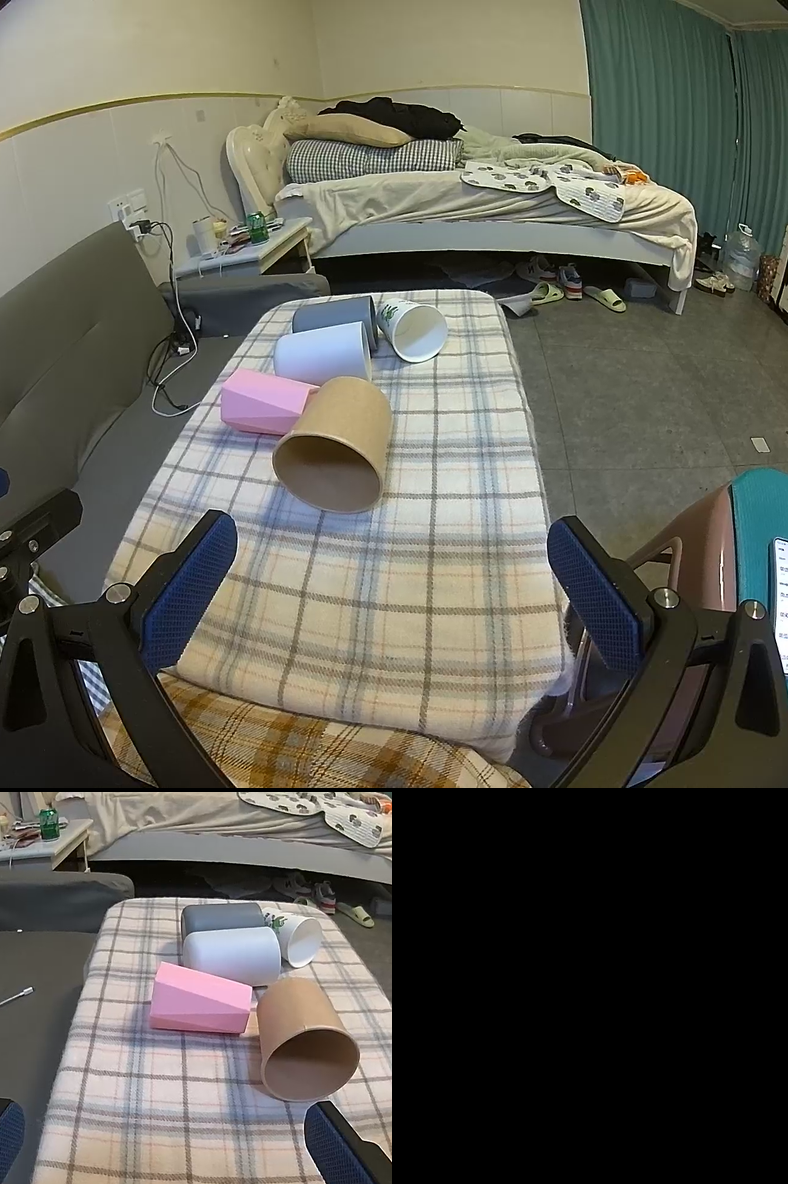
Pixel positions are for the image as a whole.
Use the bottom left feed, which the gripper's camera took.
Looking at the picture, what's the actual width of the pink faceted cup at 197,999? (in mm)
59 mm.
How much does the pink faceted cup at 197,999 measure along its longest side? (in mm)
96 mm.
Please compare the pink faceted cup at 197,999 and the grey cup at 221,919 and say which is nearer to the camera.
The pink faceted cup.
How far back from the lens is the bed at 235,821? (in mm)
1431 mm.
